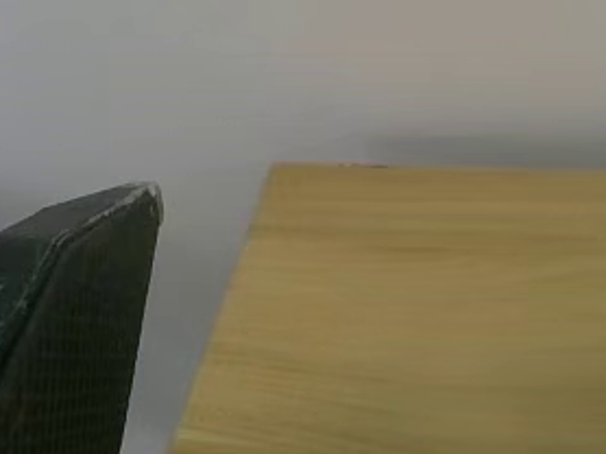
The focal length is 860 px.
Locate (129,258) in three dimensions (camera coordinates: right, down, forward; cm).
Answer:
(-1.8, 0.3, 9.1)

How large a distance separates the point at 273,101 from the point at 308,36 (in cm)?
3.6

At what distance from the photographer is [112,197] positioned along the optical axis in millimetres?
97

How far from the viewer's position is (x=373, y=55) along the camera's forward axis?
0.29 m

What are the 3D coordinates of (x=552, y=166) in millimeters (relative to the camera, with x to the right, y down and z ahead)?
(92, -22, 313)

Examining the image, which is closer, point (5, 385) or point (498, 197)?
point (5, 385)

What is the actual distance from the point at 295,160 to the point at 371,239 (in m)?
0.06

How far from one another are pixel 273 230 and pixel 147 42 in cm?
8.3

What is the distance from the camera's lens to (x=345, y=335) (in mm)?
276

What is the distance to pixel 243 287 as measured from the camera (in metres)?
0.30

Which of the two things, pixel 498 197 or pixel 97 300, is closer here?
pixel 97 300

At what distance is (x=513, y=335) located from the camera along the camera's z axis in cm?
25.9

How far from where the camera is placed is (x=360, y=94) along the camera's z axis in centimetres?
31.1

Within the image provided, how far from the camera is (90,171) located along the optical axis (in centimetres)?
38.9

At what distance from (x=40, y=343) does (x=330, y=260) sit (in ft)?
0.75

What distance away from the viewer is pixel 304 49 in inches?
11.88

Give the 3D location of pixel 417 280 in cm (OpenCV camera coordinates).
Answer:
(3.8, 1.7, 28.4)

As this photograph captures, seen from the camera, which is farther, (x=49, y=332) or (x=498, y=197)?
(x=498, y=197)

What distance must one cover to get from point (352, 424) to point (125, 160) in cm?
17.3

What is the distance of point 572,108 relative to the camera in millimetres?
290

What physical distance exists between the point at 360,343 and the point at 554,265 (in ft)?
0.22
